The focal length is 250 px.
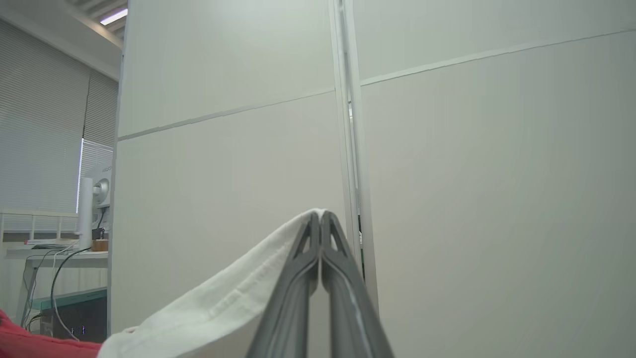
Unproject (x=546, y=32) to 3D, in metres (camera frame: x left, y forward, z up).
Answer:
(-0.470, 0.473, 0.341)

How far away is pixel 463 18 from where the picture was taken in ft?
1.709

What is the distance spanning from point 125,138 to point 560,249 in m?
1.168

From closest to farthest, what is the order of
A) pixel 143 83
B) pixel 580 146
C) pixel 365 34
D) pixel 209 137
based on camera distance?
pixel 580 146
pixel 365 34
pixel 209 137
pixel 143 83

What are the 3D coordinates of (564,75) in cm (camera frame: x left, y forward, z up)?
(-49.2, 46.2, 24.5)

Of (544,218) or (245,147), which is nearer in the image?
(544,218)

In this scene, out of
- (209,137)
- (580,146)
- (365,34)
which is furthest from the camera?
(209,137)

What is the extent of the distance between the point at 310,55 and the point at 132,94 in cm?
61.1

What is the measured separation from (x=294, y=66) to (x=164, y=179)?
1.607ft

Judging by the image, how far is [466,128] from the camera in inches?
20.02

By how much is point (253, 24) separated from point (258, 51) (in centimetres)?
8.9

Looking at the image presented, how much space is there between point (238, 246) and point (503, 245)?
597 millimetres

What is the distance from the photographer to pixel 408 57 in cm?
54.8

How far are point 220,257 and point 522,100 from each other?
778 millimetres

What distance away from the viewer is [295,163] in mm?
605

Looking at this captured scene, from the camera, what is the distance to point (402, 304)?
1.728 ft

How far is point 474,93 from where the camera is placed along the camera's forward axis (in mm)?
507

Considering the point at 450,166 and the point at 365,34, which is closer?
the point at 450,166

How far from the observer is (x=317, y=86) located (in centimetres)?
60.0

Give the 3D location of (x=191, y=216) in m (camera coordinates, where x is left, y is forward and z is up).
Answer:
(0.350, 0.681, -0.047)

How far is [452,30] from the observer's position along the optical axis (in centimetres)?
52.5

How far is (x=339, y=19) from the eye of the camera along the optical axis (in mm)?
600

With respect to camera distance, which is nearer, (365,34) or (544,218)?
(544,218)
